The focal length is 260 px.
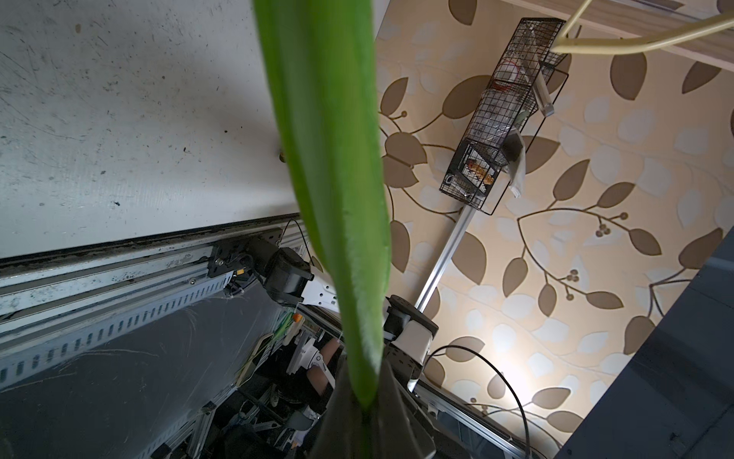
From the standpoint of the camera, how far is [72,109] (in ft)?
0.724

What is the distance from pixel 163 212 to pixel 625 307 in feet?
3.321

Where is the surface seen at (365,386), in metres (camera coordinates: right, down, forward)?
(0.000, 0.043, 0.074)

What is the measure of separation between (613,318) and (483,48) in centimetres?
74.5

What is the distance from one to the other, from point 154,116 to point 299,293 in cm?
33.3

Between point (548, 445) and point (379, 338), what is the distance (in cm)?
102.3

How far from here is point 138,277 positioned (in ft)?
1.137

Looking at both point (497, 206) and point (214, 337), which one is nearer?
point (214, 337)

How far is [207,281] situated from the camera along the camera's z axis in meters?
0.473

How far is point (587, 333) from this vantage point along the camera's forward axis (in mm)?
686

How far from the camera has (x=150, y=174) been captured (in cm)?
30.2

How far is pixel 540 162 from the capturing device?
2.185ft

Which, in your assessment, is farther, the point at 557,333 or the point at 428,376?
the point at 428,376

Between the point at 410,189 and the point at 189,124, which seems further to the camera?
the point at 410,189

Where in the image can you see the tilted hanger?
(635,43)

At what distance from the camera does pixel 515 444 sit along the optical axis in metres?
0.752

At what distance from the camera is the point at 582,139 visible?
0.639 meters

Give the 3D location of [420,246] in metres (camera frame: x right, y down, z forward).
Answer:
(0.166, 0.050, 0.777)
